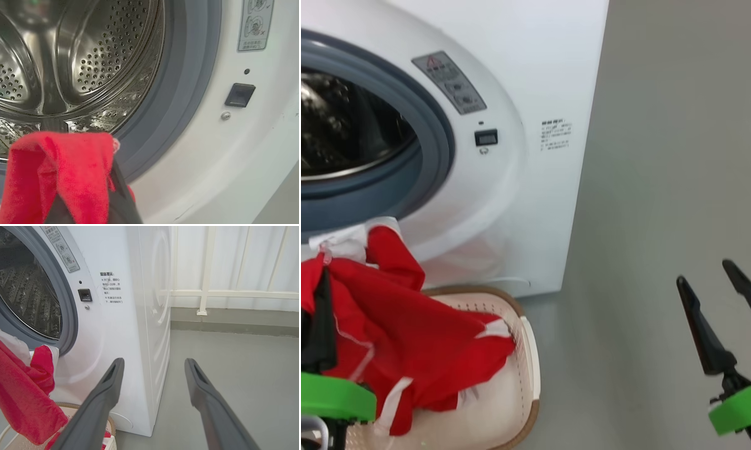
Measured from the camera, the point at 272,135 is 27.1 centimeters away.
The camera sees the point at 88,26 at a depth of 46.8 centimeters.
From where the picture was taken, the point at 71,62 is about 49.8 centimeters away.
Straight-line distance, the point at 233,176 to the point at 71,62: 35.6 centimeters.
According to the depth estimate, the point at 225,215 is 32.5 centimeters from the camera.
